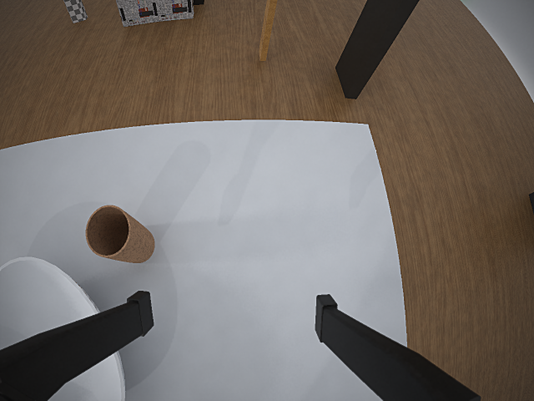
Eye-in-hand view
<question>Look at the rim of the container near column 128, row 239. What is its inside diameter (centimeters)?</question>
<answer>3.5</answer>
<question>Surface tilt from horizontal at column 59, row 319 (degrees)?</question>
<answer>0</answer>
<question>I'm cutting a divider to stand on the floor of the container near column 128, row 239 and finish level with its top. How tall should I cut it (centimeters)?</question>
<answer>6.5</answer>
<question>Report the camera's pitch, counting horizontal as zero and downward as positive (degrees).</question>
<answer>71</answer>
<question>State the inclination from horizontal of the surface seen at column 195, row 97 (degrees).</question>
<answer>0</answer>
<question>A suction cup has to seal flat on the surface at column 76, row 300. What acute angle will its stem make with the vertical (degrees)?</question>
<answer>40</answer>
